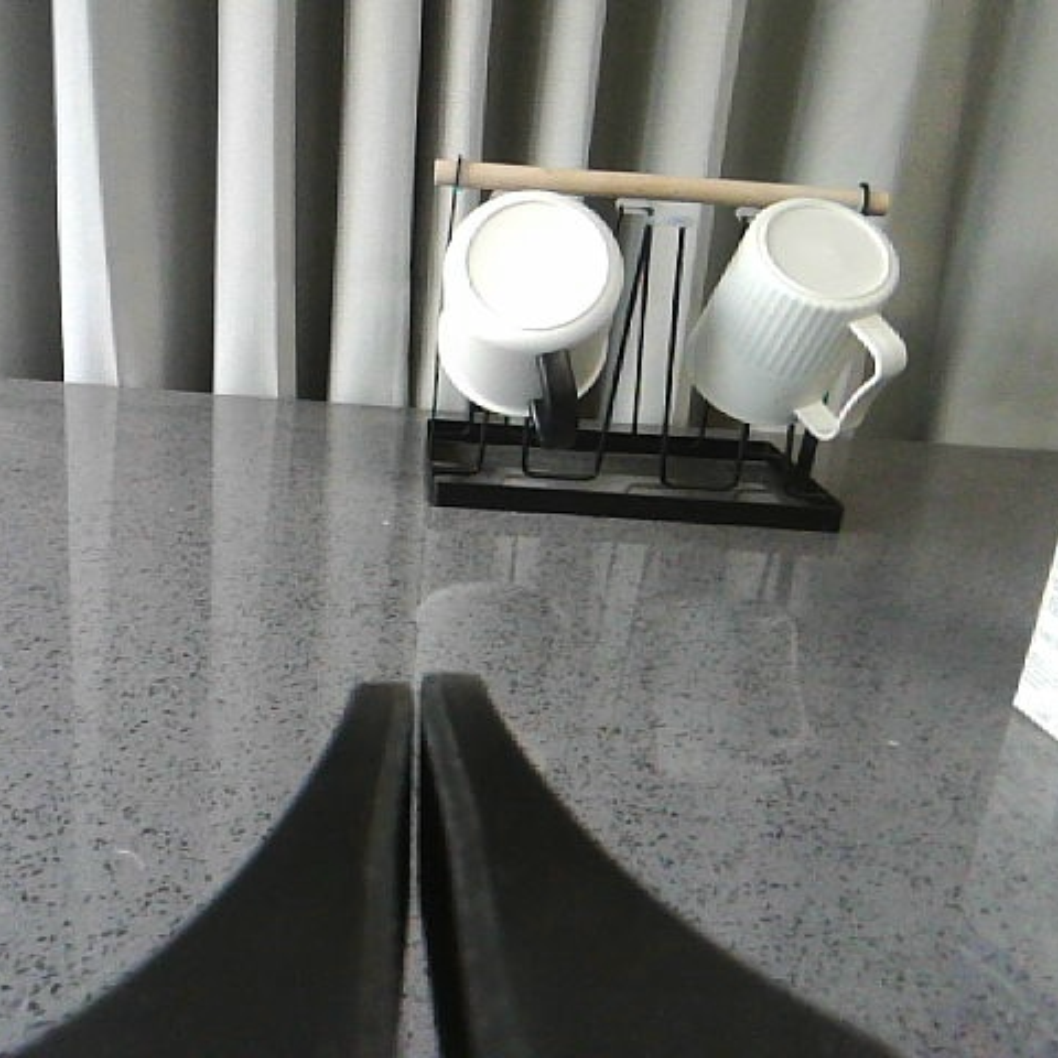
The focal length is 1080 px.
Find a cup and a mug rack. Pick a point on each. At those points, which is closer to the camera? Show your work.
Cup: pixel (810, 281), depth ≈ 52.3 cm
Mug rack: pixel (662, 472), depth ≈ 62.4 cm
Comparison: 52.3 < 62.4
Answer: cup
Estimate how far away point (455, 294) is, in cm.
52.2
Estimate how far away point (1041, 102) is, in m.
0.724
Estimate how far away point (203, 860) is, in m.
0.298
